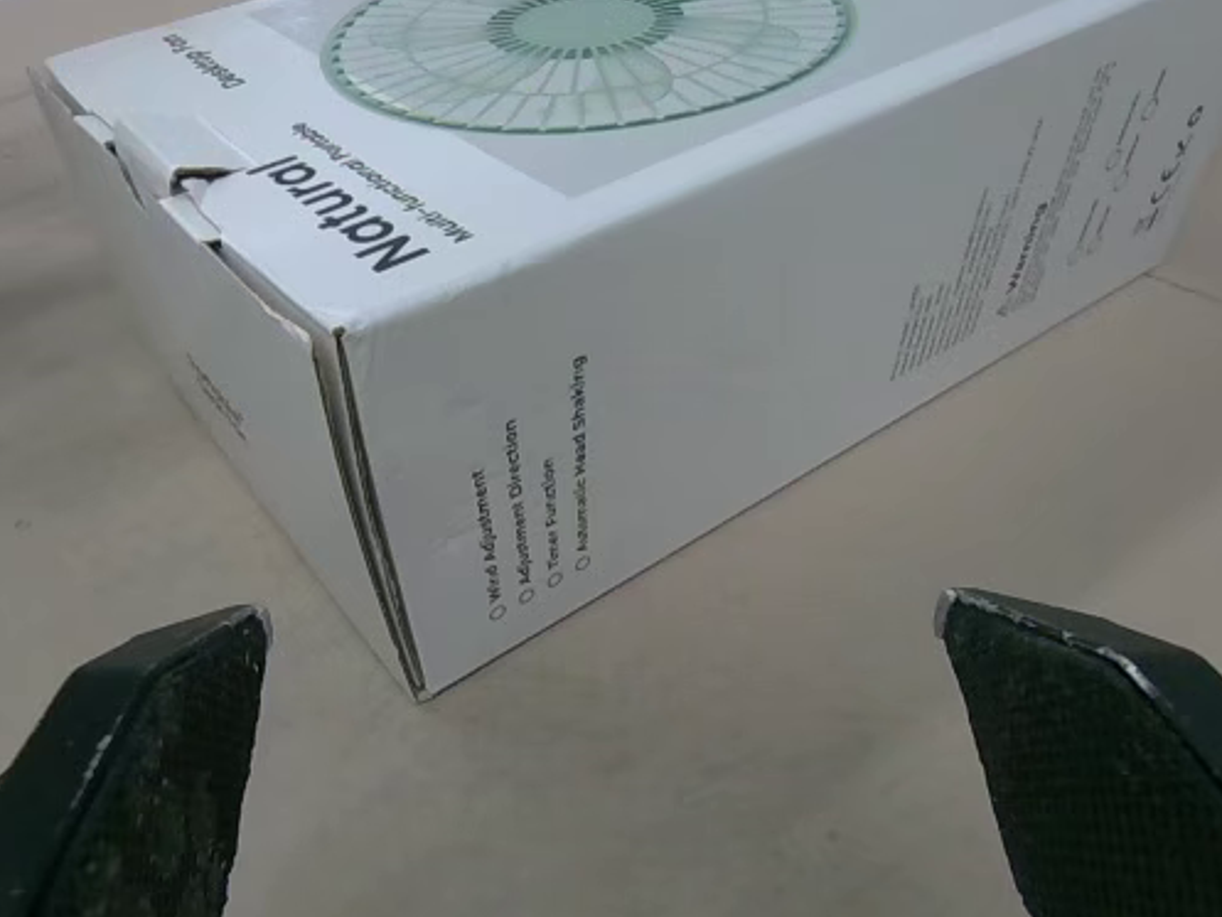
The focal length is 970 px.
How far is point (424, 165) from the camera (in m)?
0.16
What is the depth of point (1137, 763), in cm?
6.9
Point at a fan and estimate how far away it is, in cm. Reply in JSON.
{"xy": [534, 40], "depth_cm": 19.3}
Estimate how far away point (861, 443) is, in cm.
22.3
